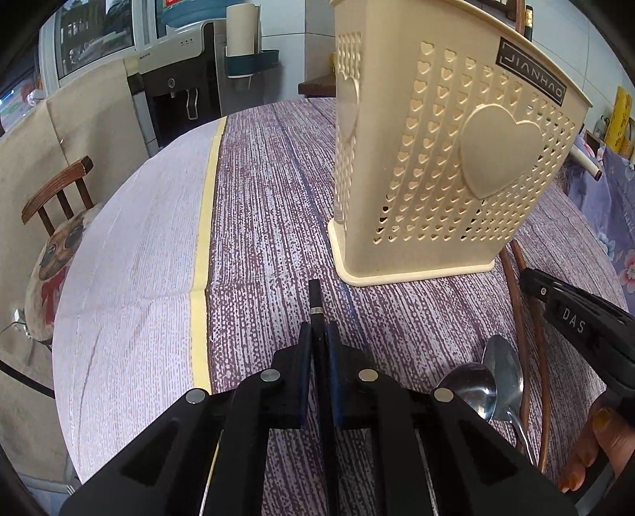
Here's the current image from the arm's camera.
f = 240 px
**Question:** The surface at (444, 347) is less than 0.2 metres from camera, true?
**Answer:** Yes

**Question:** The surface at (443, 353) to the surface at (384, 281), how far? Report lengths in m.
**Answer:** 0.058 metres

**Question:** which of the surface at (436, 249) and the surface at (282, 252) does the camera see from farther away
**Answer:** The surface at (282, 252)

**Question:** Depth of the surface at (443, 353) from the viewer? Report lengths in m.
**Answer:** 0.122 metres

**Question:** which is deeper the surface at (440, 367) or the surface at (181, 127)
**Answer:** The surface at (181, 127)

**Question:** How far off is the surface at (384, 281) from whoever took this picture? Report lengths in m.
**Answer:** 0.148 metres

